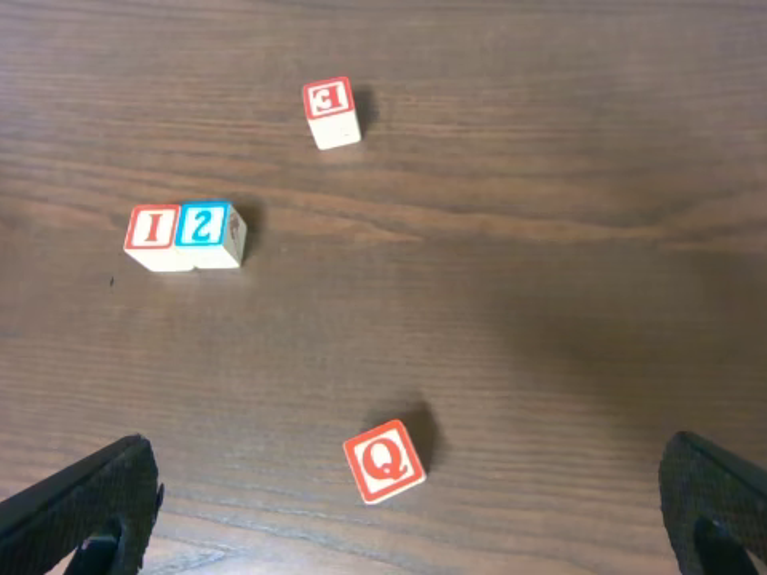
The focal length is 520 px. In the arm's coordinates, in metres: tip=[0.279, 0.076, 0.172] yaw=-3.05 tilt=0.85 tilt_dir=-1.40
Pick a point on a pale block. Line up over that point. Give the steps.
Pale block: at (152, 248)
Spot straight below the gripper: (437, 502)
Offset right in the picture ≈ -0.159 m
Offset up in the picture ≈ 0.133 m
Picture right, in the arm's axes = (cos(yaw), sin(yaw)) = (cos(-3.05), sin(-3.05)) = (-0.996, -0.091)
Picture up, in the arm's axes = (-sin(yaw), cos(yaw)) = (0.091, -0.996)
Move = offset right · picture right + offset up · picture up = -0.159 · (-0.996, -0.091) + 0.133 · (0.091, -0.996) = (0.170, -0.118) m
Target = tip + move = (0.279, 0.076) + (0.170, -0.118) = (0.449, -0.042) m
Distance to move = √(0.170² + (-0.118)²) = 0.207 m
Lined up already (within 0.02 m)? 0.207 ≥ 0.02, so no
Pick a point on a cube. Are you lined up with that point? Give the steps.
Cube: at (329, 103)
Spot straight below the gripper: (437, 502)
Offset right in the picture ≈ -0.060 m
Offset up in the picture ≈ 0.230 m
Picture right, in the arm's axes = (cos(yaw), sin(yaw)) = (cos(-3.05), sin(-3.05)) = (-0.996, -0.091)
Picture up, in the arm's axes = (-sin(yaw), cos(yaw)) = (0.091, -0.996)
Move = offset right · picture right + offset up · picture up = -0.060 · (-0.996, -0.091) + 0.230 · (0.091, -0.996) = (0.081, -0.224) m
Target = tip + move = (0.279, 0.076) + (0.081, -0.224) = (0.360, -0.148) m
Distance to move = √(0.081² + (-0.224)²) = 0.238 m
Lined up (within 0.02 m)? 0.238 ≥ 0.02, so no
